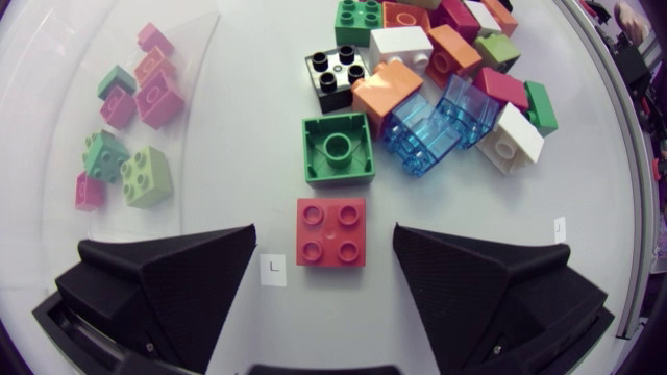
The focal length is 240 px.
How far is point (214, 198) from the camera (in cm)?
13.4
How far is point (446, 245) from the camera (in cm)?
6.4
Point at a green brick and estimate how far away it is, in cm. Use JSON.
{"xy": [336, 148], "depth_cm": 11.7}
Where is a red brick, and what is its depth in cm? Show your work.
Pixel: (330, 231)
Opposite edges: (296, 232), (365, 232)
Size in pixels = 365 - 296 = 69 px
True size ≈ 3.1 cm
Distance = focal length · true size / size in pixels = 240 · 3.1 / 69 = 10.8 cm
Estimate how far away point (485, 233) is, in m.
0.11
